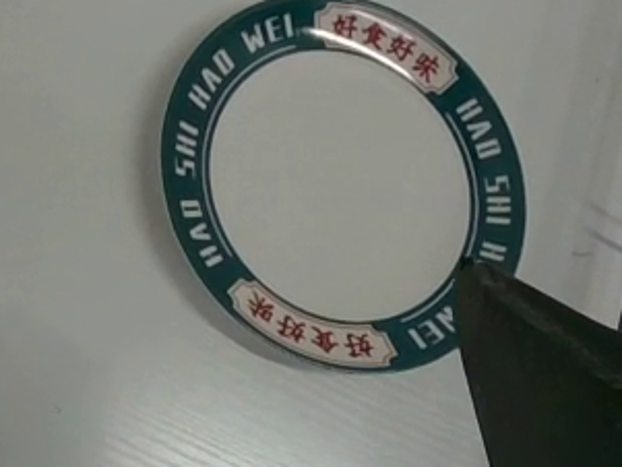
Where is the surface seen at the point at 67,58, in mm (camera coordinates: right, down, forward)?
(-108, -77, 346)

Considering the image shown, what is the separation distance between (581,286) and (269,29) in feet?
0.663

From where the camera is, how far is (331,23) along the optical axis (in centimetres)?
39.2

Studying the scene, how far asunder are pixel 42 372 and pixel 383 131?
0.193 meters

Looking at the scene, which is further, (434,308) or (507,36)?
(507,36)

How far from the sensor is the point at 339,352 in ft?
1.140

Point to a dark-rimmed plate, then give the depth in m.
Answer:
[339,187], 0.379 m

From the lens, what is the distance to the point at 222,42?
1.191 ft

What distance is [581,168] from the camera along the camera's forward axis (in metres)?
0.441

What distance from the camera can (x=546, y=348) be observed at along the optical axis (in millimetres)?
111

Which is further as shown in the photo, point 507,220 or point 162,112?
point 507,220

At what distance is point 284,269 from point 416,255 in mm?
66

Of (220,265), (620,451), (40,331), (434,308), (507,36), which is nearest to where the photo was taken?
(620,451)

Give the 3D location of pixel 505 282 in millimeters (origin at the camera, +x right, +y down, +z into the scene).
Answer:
(31, 8, 134)

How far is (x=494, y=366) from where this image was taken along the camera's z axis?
0.134 metres

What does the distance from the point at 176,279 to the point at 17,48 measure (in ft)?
0.400

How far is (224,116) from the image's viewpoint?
1.194 ft

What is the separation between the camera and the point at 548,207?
426 mm
